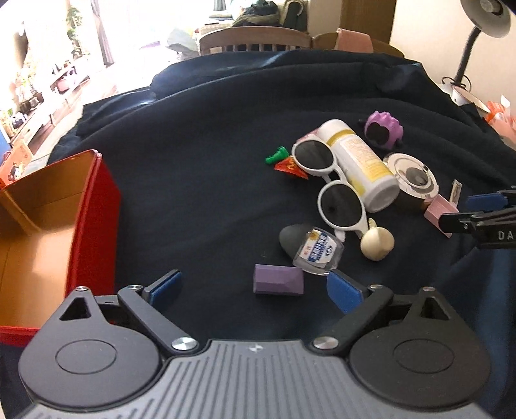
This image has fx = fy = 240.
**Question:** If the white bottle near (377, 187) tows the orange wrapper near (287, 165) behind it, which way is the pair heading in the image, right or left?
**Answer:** right

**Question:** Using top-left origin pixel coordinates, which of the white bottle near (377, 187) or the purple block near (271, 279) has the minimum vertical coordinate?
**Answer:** the white bottle

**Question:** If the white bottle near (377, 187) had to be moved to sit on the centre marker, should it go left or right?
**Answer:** left

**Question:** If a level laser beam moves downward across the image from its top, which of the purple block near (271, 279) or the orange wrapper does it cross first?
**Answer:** the orange wrapper

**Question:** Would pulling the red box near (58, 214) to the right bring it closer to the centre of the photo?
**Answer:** yes

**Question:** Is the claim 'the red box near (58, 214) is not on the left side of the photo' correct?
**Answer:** no

